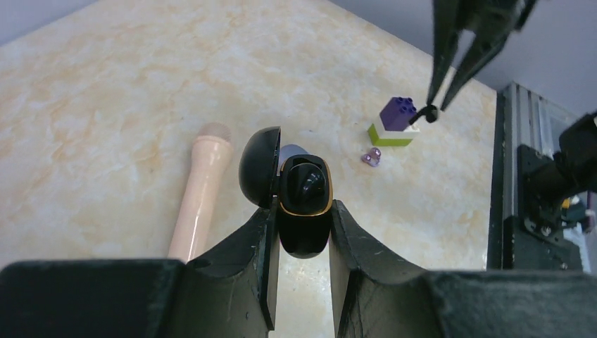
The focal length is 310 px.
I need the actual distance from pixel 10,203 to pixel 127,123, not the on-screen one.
around 14.1 cm
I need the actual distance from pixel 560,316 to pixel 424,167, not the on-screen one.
around 48.1 cm
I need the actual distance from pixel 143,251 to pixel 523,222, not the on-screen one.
around 52.5 cm
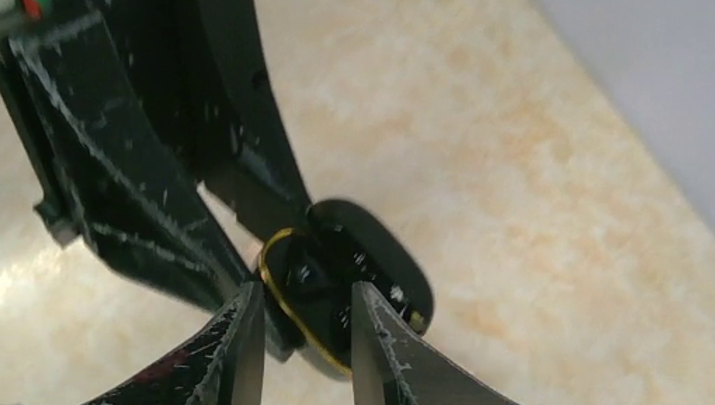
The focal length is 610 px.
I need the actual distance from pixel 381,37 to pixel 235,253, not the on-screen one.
around 48.2 cm
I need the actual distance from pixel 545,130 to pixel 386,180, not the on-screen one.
around 17.4 cm
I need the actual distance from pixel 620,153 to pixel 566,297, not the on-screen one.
around 16.5 cm
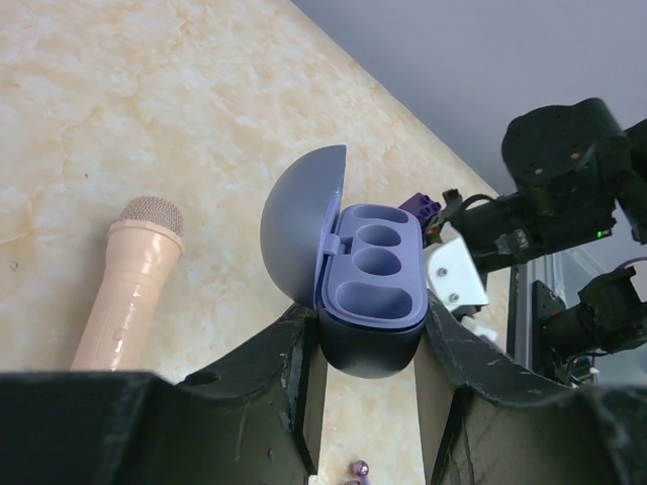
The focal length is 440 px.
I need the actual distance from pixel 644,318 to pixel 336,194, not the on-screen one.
around 50.6 cm
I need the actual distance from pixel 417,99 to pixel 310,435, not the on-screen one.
around 73.0 cm
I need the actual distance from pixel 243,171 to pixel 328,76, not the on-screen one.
around 26.0 cm
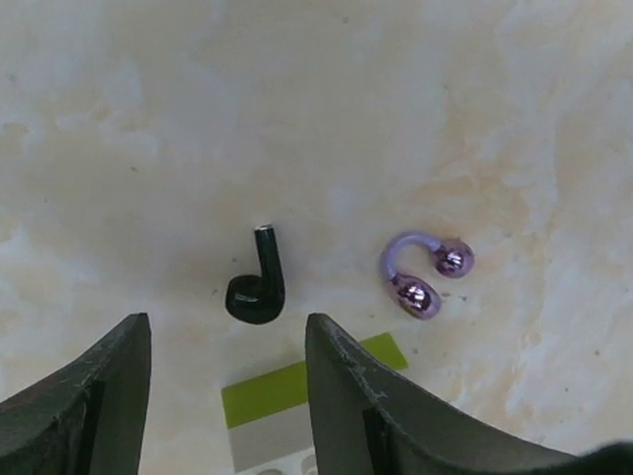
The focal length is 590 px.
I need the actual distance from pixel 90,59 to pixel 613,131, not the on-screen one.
around 16.1 cm
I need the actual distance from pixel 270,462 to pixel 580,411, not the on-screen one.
around 14.9 cm
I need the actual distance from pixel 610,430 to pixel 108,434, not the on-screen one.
around 24.6 cm
